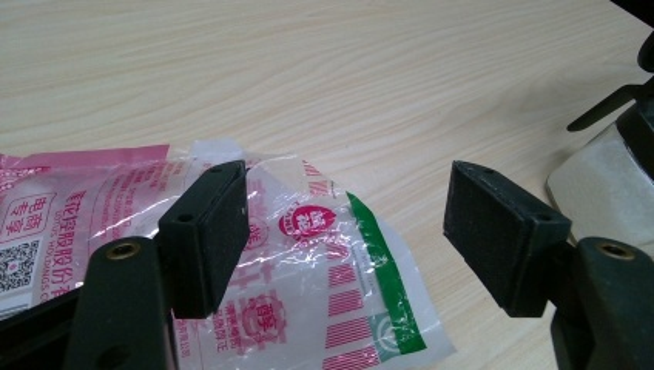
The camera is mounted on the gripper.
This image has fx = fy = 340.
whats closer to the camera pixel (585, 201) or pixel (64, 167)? Out of pixel (585, 201) and pixel (64, 167), closest to the camera is pixel (64, 167).
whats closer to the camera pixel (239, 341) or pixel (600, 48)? Out of pixel (239, 341) and pixel (600, 48), closest to the camera is pixel (239, 341).
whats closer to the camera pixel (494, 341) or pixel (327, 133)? Out of pixel (494, 341) and pixel (327, 133), closest to the camera is pixel (494, 341).
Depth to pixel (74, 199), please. The distance between the camera and pixel (74, 199) comes out to 168 mm.
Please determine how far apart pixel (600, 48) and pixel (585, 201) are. The distance separating pixel (600, 48) and pixel (585, 201) is roughly 276 mm.
